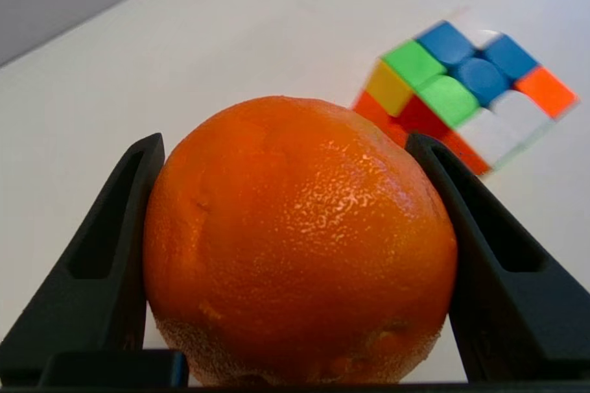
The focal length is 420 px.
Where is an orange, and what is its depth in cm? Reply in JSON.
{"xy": [299, 248], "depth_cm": 6.8}
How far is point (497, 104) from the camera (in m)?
0.153
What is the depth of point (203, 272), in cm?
7.3
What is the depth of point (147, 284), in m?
0.085
